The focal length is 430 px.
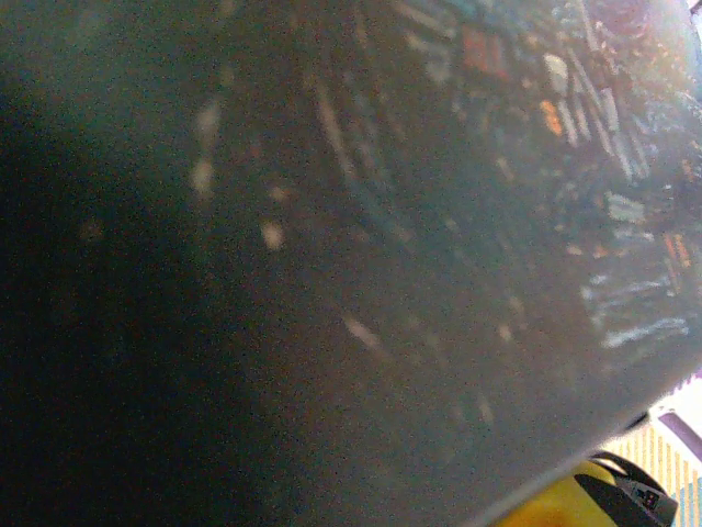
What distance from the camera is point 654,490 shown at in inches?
8.40
